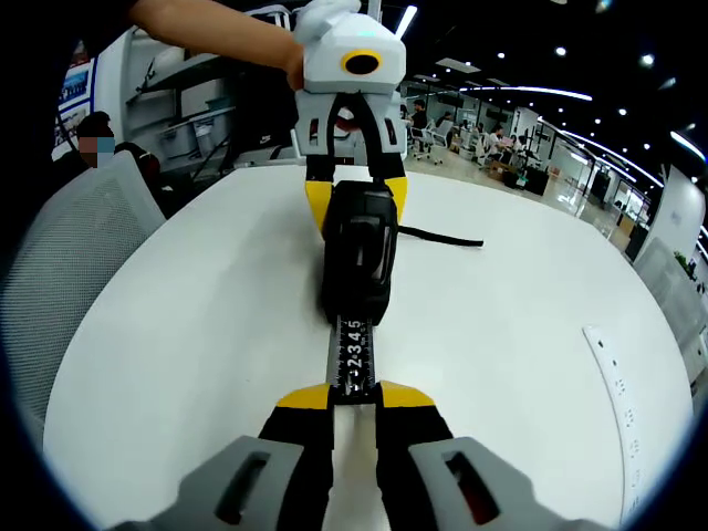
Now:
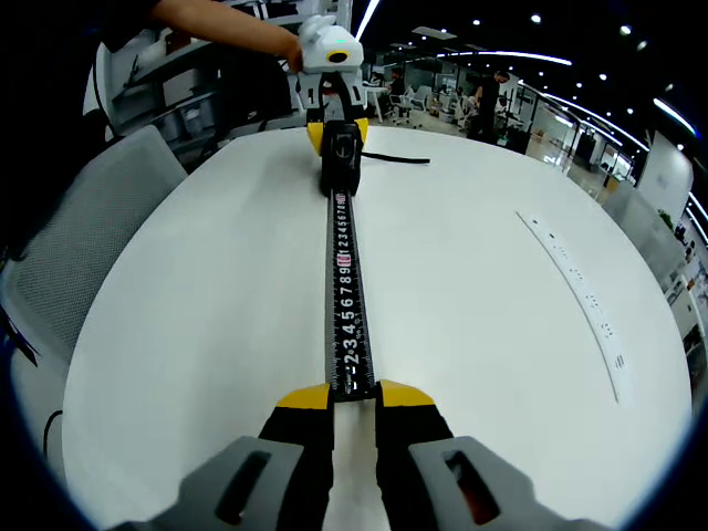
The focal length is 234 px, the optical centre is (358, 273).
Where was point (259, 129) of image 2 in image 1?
[271, 157]
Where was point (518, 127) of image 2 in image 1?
[537, 167]
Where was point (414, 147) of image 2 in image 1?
[455, 210]
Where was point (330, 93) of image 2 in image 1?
[349, 128]
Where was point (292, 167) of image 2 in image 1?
[288, 236]
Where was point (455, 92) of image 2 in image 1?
[476, 128]
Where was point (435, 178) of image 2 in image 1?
[489, 274]
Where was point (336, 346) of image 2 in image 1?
moved
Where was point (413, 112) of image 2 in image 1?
[434, 147]
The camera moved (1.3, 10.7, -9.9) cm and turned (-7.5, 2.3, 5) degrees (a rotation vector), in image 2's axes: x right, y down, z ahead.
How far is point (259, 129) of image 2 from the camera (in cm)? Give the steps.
In image 1: (271, 157)
Lens distortion: too large to triangulate
Depth ≈ 87.4 cm
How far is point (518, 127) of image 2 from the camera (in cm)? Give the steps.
In image 1: (537, 167)
Lens distortion: too large to triangulate
Depth ≈ 319.8 cm
